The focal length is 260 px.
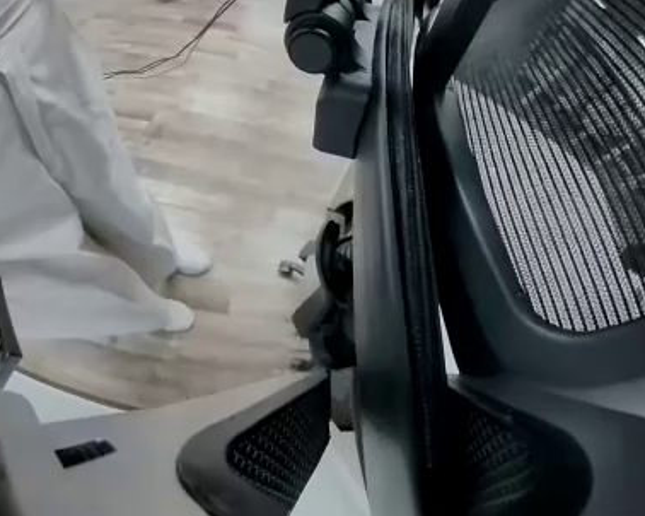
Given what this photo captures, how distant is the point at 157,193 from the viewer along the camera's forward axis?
103.3cm

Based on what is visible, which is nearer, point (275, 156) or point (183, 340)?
point (183, 340)

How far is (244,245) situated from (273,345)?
414 millimetres

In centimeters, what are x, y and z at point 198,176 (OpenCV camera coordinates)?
(-55.2, -34.5, 109.1)

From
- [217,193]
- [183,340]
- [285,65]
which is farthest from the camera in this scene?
[285,65]

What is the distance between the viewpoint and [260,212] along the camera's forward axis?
3.658 feet

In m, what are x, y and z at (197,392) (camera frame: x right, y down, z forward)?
(-0.470, 0.482, 0.880)

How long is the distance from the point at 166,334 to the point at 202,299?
18.5 centimetres

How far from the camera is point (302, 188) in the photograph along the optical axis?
3.894ft

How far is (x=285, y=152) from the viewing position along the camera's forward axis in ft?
3.988

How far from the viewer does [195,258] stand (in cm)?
100.4

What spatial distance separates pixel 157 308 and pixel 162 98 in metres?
1.038

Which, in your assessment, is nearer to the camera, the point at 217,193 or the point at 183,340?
the point at 183,340

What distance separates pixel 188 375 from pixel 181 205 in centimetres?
65.7

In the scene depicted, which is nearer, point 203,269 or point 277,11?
point 203,269

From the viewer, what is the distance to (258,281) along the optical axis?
3.416 feet

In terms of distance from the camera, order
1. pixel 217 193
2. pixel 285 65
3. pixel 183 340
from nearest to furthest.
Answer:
pixel 183 340 < pixel 217 193 < pixel 285 65

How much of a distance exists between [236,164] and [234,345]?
769 millimetres

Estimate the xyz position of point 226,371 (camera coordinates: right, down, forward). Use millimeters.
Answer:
(-366, 416, 925)

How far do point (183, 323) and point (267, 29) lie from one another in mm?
1848

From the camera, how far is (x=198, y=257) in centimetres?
100.9

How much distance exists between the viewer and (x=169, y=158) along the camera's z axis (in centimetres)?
107.9

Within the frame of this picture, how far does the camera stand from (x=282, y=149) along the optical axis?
47.97 inches
